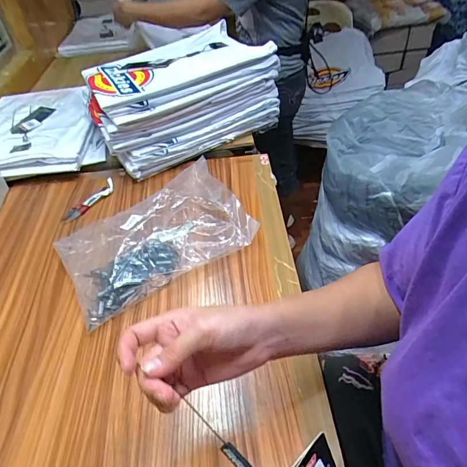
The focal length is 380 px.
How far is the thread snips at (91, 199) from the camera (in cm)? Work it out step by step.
Edges: (65, 221), (112, 181)
Real size ≈ 11.5 cm
Size in the image = √((112 - 65)² + (221 - 181)²) = 62 px
Depth = focal length · real size / size in the image = 380 · 11.5 / 62 = 70.5 cm
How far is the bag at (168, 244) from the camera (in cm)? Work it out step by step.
Edges: (74, 287), (237, 197)
Real size ≈ 28.3 cm
Size in the image = √((237 - 74)² + (287 - 197)²) = 186 px
Depth = focal length · real size / size in the image = 380 · 28.3 / 186 = 57.8 cm
